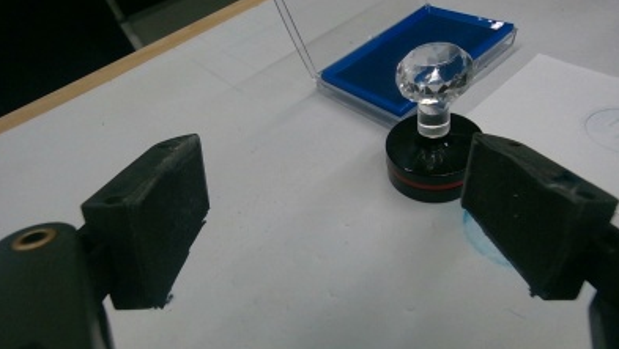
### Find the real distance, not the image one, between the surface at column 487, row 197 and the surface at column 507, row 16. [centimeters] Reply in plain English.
Approximately 28.5 centimetres.

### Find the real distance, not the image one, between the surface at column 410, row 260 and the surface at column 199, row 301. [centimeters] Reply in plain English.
Approximately 10.9 centimetres.

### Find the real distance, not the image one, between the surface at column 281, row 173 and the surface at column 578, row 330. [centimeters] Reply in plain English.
Approximately 16.9 centimetres.

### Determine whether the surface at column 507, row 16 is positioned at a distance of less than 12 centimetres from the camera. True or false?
False

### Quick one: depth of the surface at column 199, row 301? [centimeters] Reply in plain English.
It's 17.6 centimetres away.

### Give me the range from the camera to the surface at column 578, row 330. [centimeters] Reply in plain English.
Estimated at 13.2 centimetres.

